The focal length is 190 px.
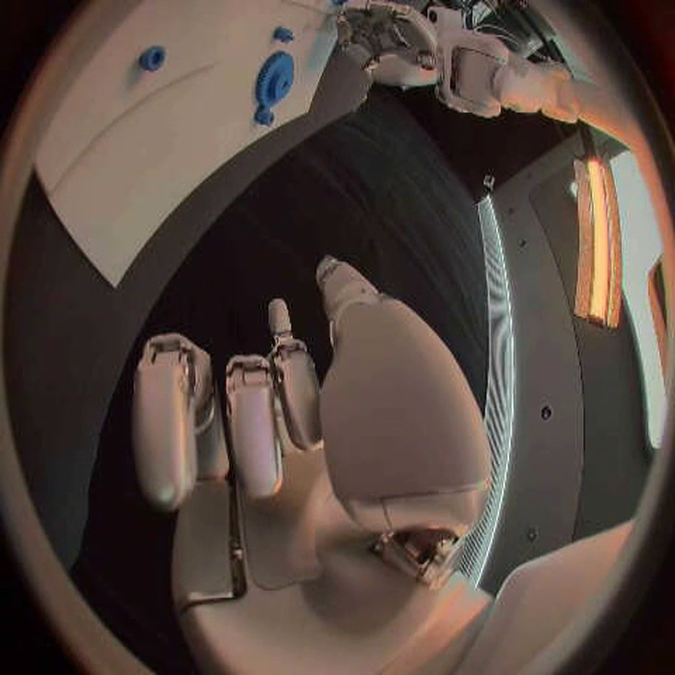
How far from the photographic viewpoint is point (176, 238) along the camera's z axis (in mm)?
181

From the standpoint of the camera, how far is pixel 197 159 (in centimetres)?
13.5

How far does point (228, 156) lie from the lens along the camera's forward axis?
0.18m

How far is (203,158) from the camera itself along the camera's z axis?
0.14 metres

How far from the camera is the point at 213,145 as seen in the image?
0.464ft
